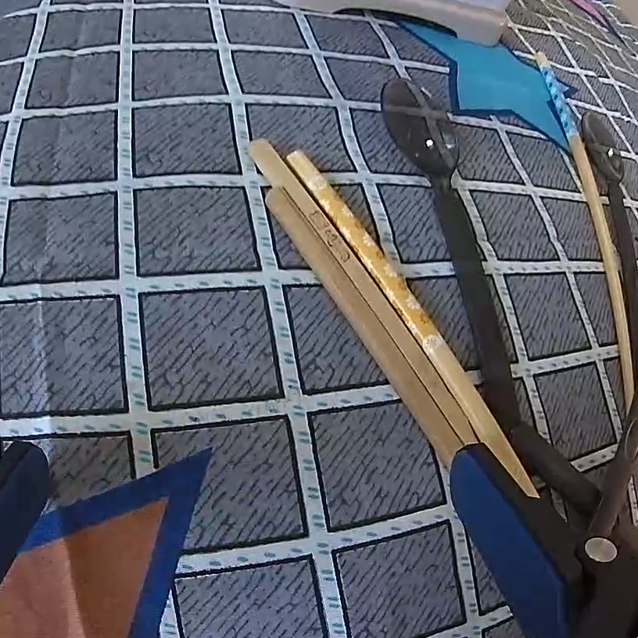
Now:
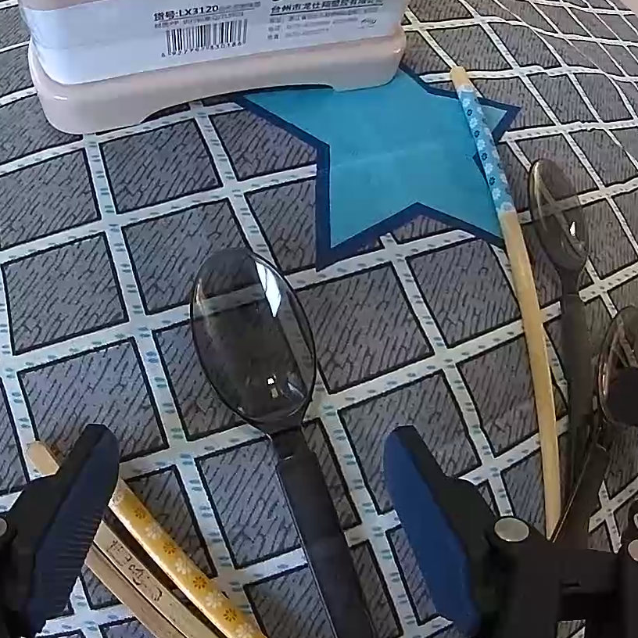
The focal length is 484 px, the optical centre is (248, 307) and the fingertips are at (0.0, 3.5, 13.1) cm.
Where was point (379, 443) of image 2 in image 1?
[496, 217]
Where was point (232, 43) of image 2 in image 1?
out of view
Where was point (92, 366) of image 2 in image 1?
[304, 115]
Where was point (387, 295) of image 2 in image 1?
[494, 145]
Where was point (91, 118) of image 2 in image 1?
out of view
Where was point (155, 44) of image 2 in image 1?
out of view
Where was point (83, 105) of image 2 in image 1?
out of view
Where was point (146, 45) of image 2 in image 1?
out of view
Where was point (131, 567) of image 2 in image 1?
[327, 231]
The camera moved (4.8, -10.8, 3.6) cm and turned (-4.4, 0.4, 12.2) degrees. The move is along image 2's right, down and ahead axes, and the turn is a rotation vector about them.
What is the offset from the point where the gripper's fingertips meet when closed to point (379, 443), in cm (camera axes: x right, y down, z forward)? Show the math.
Same point in image 1: (496, 217)
Lens distortion: too large to triangulate
Depth ≈ 13.3 cm
Right of the camera ≈ 3.8 cm
Down from the camera ≈ 4.0 cm
Offset = (right, down, depth) − fingertips = (3.8, 4.0, 13.3) − (0.0, 3.5, 13.1) = (3.8, 0.5, 0.2) cm
Between the fingers? maybe
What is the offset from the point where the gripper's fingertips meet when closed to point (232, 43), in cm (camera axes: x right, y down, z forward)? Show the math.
Same point in image 1: out of view, so can't triangulate
Depth ≈ 14.9 cm
Right of the camera ≈ -0.5 cm
Down from the camera ≈ -9.1 cm
Offset = (right, down, depth) − fingertips = (-0.5, -9.1, 14.9) − (0.0, 3.5, 13.1) = (-0.5, -12.6, 1.8) cm
Between the fingers? no
